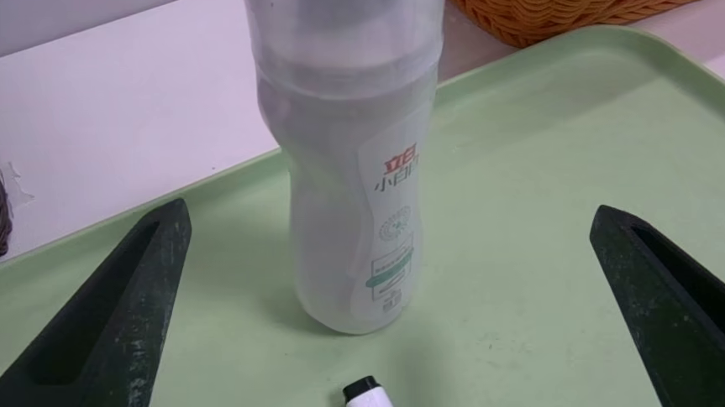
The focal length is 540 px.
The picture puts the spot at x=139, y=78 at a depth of 0.300 meters.
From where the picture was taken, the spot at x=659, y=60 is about 0.279 meters away.
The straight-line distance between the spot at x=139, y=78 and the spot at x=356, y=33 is 0.239 meters.
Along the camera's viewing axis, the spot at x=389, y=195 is 0.135 meters out.
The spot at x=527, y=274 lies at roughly 0.209 meters from the camera.
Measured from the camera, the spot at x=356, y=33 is 0.099 meters away.
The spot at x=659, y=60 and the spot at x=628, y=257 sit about 0.213 meters from each other.
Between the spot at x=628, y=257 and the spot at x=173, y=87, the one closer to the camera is the spot at x=628, y=257.
